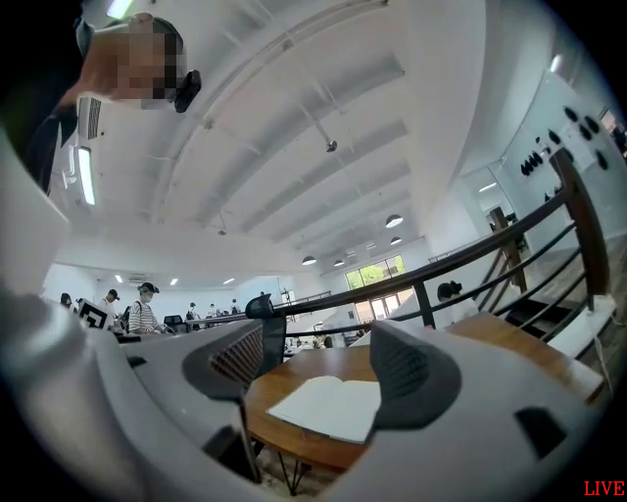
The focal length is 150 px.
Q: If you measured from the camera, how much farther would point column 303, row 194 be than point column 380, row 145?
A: 1.11 m farther.
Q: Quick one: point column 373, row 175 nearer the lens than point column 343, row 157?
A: No
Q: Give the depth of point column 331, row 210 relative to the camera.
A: Looks like 4.83 m.
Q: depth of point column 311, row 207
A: About 4.72 m.
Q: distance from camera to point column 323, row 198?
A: Approximately 4.44 m.
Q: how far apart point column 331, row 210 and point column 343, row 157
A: It comes to 1.91 m.
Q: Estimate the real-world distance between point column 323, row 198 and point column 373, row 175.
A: It comes to 1.65 m.
